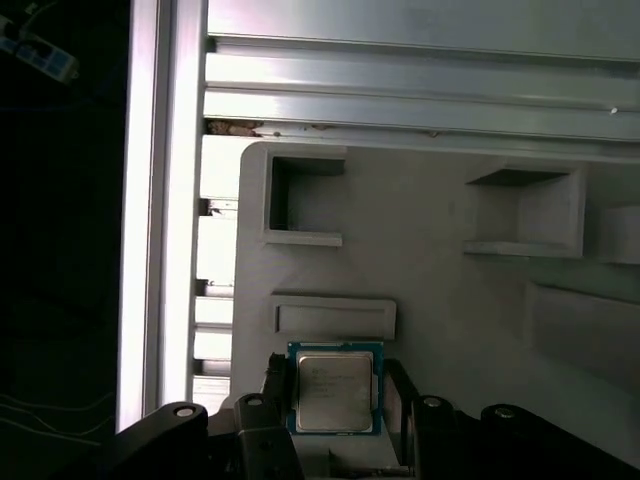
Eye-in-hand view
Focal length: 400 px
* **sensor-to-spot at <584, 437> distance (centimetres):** 19.5
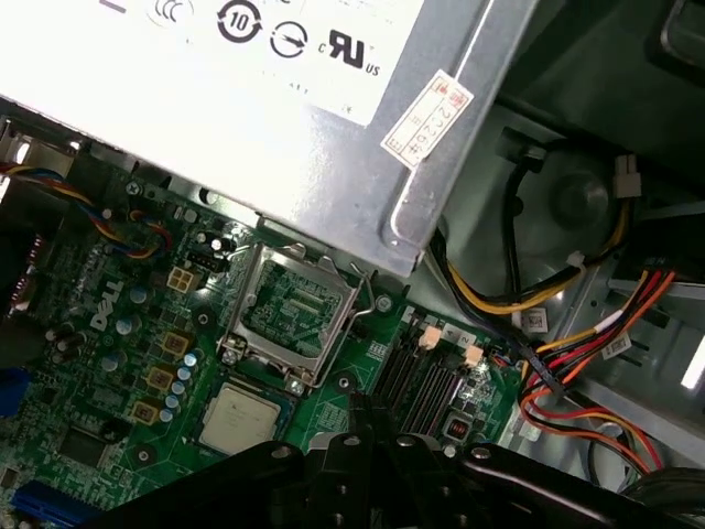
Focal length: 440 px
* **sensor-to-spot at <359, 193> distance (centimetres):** 6.9
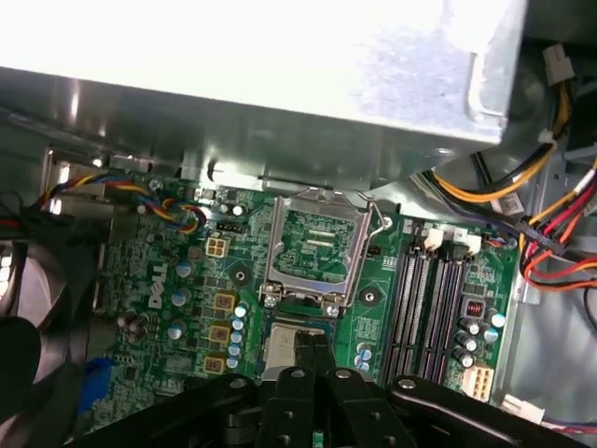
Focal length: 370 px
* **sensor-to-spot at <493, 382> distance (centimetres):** 21.5
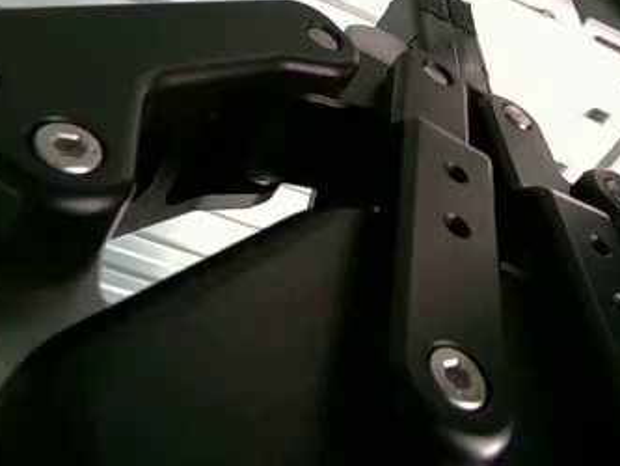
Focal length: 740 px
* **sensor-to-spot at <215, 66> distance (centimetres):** 9.8
